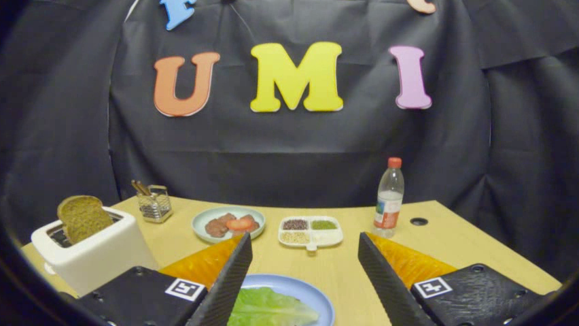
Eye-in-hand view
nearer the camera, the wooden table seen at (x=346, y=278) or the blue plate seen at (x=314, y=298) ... the blue plate
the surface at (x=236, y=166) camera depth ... 0.839 metres
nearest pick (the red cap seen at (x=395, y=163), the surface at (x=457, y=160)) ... the red cap seen at (x=395, y=163)
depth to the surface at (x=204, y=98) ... 0.805 metres
